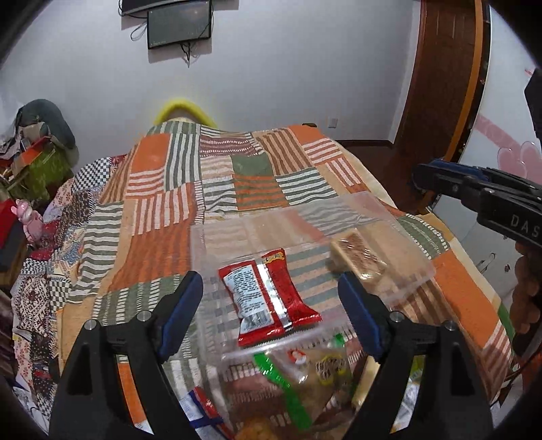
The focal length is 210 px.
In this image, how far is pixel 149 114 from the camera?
1100mm

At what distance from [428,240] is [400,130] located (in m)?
2.10

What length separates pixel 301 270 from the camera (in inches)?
10.73

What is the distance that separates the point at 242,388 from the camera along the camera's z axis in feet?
0.54

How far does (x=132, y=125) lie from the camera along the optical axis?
3.585 ft

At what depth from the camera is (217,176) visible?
1.616 ft

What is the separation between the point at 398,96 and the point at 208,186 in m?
2.22

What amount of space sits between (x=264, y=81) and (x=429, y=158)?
5.377 feet

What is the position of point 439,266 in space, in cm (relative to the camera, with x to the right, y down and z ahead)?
(26.8, 7.7, 24.6)

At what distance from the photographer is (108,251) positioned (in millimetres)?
351

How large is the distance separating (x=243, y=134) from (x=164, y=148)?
0.31 m

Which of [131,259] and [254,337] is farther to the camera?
[131,259]

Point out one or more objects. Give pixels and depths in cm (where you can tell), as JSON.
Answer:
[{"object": "red packet", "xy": [268, 298], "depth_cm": 21.4}, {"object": "patchwork bedspread", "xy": [163, 190], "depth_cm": 47.4}, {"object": "clear box", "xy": [418, 261]}]

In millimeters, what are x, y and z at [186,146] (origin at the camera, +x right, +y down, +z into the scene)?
(-270, -230, 593)

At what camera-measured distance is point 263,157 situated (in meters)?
0.58

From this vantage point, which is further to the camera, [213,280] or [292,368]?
[213,280]

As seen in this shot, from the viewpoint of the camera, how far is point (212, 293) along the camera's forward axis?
25.5 centimetres

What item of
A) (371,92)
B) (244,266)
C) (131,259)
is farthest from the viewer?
(371,92)
